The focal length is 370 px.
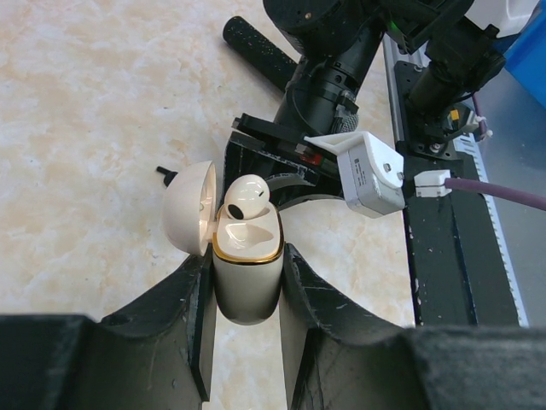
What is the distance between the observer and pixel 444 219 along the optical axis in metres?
0.46

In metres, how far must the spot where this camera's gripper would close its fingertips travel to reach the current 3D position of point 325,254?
0.25

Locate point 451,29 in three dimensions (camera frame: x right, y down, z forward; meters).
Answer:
(0.210, -0.207, 0.448)

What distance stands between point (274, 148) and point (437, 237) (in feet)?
0.82

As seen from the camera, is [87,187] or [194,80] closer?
[87,187]

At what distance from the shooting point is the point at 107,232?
0.34m

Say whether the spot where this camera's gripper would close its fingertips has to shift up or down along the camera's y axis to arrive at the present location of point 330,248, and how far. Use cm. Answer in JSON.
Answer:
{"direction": "down", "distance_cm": 2.7}

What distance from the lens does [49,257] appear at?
0.31 metres

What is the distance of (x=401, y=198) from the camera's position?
0.25 metres

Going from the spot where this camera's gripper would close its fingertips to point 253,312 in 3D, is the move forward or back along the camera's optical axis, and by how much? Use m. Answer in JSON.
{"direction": "back", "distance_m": 0.037}

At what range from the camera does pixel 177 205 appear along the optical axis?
10.8cm

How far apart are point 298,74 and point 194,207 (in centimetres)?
22.5

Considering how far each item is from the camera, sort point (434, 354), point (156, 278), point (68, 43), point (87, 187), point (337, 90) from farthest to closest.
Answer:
1. point (68, 43)
2. point (87, 187)
3. point (156, 278)
4. point (337, 90)
5. point (434, 354)

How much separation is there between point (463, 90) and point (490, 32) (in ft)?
0.28

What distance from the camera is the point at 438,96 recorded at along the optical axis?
513 mm

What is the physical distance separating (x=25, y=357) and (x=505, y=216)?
1.841 feet

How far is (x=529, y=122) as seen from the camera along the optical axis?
24.58 inches

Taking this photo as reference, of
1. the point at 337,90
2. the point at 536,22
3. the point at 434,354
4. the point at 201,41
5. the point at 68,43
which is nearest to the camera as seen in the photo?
the point at 434,354

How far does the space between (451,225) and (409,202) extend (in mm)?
58

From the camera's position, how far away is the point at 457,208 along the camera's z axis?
47.4cm

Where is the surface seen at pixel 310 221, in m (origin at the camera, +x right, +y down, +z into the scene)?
(0.041, 0.018, 0.408)

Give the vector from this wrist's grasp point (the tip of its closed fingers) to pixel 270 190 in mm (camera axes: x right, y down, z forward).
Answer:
(9, -32, 160)

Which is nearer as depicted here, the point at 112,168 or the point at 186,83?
the point at 112,168

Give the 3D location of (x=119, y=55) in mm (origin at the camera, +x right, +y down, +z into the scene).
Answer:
(-198, -192, 460)

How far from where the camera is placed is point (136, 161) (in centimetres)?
38.5

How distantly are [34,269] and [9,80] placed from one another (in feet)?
0.78

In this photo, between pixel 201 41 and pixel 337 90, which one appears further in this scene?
pixel 201 41
